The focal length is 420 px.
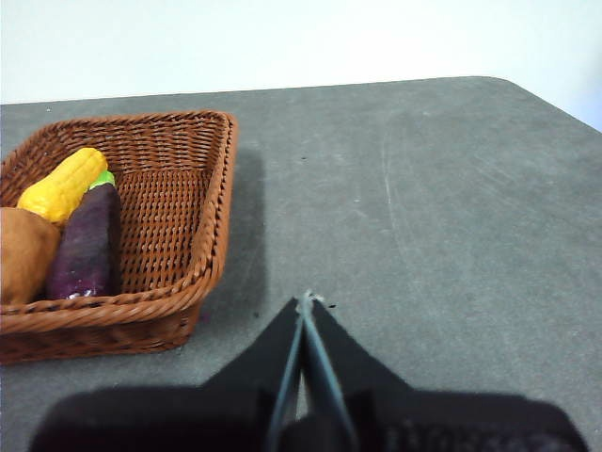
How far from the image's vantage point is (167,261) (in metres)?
0.330

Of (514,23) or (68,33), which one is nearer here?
(68,33)

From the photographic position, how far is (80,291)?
0.243 meters

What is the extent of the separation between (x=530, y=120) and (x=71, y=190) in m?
0.544

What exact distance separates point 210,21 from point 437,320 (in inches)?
22.31

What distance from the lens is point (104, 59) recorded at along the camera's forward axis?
660 millimetres

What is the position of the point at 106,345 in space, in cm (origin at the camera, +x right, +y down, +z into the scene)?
(-11.9, 7.1, 25.1)

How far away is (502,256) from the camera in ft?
1.097

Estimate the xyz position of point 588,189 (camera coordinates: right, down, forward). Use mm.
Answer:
(272, -34, 414)

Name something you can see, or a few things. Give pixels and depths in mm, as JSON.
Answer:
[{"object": "potato", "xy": [21, 252], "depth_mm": 249}, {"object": "basket", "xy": [202, 234], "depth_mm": 271}]

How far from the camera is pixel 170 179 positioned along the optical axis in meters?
0.436

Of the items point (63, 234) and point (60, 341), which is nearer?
point (60, 341)

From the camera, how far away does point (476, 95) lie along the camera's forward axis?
660mm

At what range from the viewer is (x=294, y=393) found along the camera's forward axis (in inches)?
4.04

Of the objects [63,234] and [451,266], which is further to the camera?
[451,266]

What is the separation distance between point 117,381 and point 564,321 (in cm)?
28.2

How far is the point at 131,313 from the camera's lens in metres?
0.216

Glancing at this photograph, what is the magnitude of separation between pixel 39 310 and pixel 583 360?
12.03 inches
